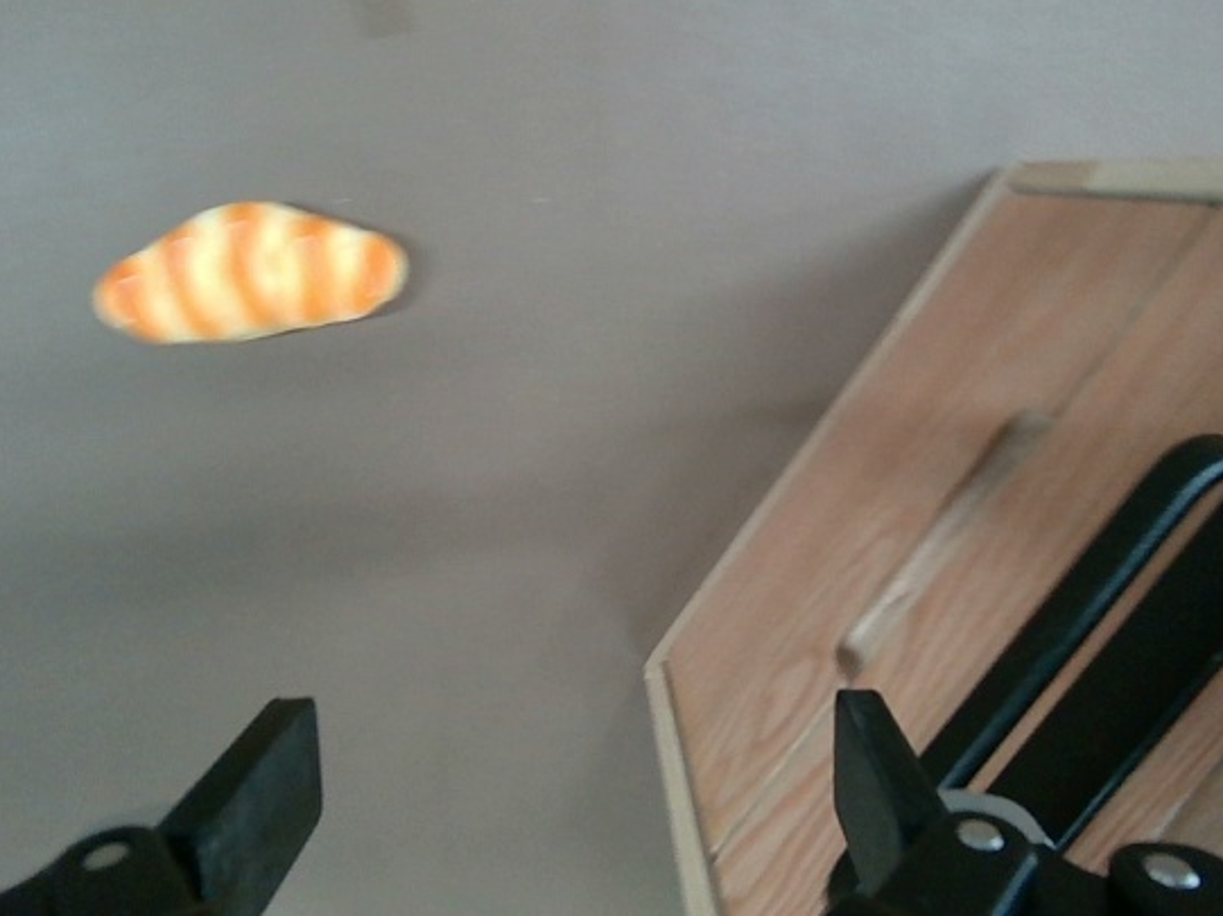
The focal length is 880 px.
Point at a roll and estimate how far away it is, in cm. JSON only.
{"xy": [249, 272], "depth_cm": 39.3}
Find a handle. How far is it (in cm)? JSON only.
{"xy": [1174, 580], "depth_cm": 22.5}
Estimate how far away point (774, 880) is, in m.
0.299
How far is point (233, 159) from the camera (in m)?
0.407
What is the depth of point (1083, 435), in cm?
28.7
